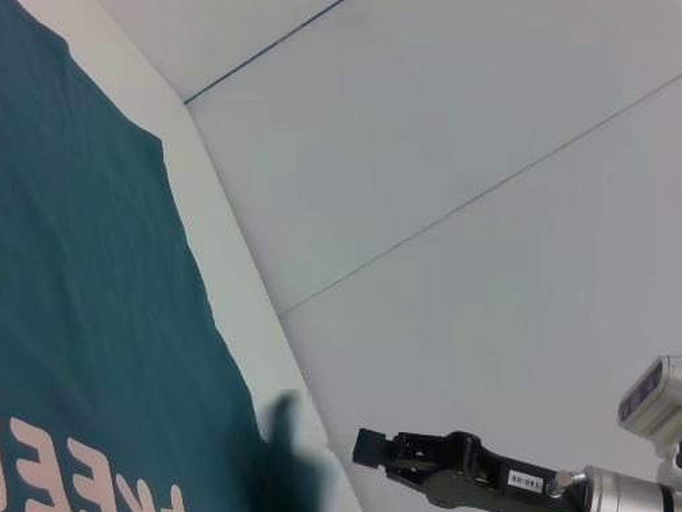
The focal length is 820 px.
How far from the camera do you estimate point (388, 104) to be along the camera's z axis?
1088 mm

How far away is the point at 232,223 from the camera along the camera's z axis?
1041 millimetres

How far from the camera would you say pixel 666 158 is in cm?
95.4

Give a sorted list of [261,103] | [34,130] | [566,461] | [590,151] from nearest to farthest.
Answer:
[34,130]
[566,461]
[590,151]
[261,103]

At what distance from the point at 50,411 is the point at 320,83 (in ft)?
2.67

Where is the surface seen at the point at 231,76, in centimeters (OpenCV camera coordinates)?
(-15.6, -25.5, 117.6)

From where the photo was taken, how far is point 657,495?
0.51m

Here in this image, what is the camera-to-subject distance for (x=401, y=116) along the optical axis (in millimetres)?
1075

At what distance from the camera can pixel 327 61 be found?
3.740 feet

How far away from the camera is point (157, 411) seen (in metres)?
0.50

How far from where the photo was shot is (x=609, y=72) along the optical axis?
3.338 feet

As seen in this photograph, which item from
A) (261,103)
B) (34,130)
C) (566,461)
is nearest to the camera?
(34,130)

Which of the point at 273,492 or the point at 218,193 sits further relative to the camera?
the point at 218,193

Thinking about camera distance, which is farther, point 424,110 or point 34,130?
point 424,110

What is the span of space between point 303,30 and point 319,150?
198 millimetres

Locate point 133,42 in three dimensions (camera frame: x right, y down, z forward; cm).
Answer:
(-26.4, -27.1, 105.1)

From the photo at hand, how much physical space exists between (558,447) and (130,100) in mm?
574

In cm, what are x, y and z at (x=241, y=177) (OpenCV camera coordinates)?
(-13.5, -10.6, 110.9)

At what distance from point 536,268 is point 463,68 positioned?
0.960 feet

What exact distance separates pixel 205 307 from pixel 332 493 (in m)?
0.24

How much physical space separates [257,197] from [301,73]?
190 millimetres

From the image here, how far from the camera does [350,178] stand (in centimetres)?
106.2
